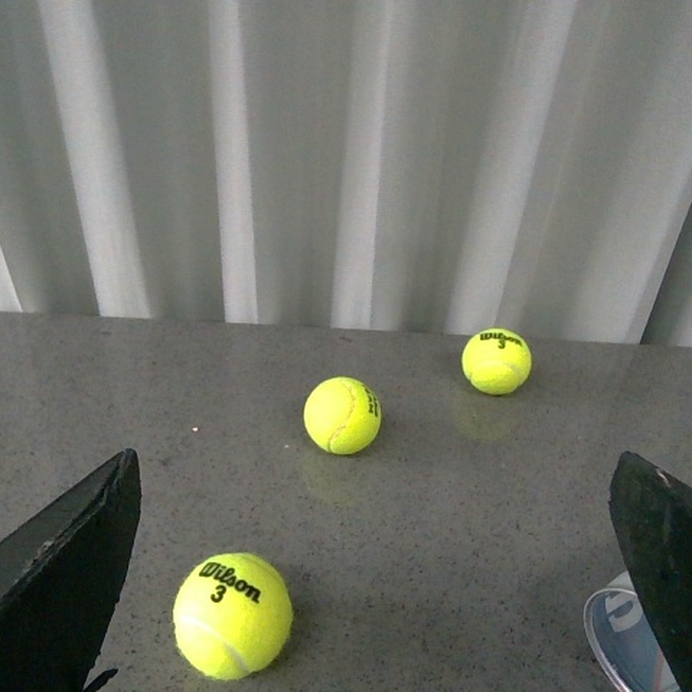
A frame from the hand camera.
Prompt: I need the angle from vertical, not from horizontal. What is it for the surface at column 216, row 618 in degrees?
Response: 53

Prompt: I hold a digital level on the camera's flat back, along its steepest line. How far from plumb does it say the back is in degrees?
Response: 30

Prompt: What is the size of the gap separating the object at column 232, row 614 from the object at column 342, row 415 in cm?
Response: 15.4

